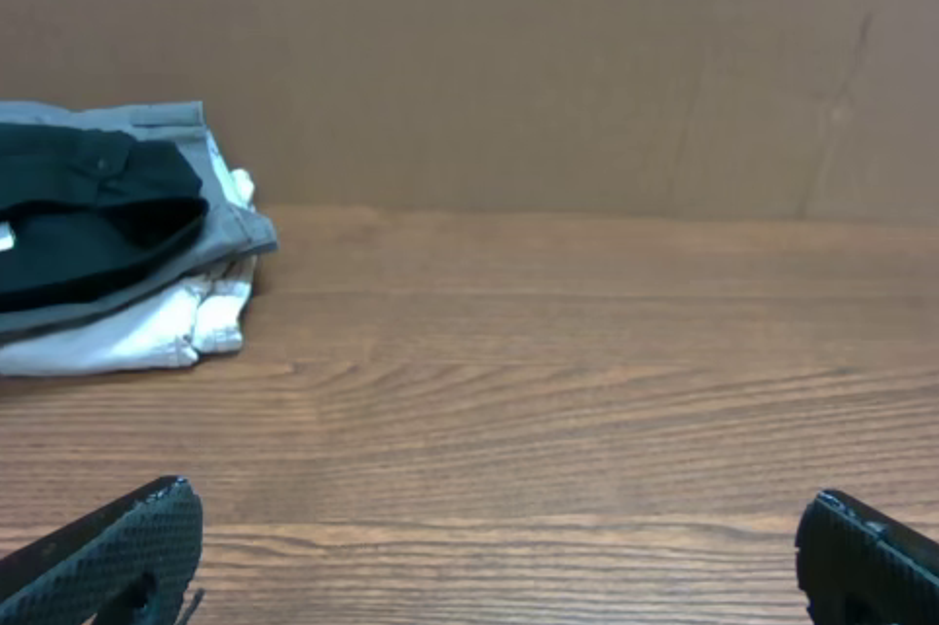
Input: Robot, how far are your fingertips from the black fabric at column 94, row 191? [m]
Output: 0.391 m from the fingertips.
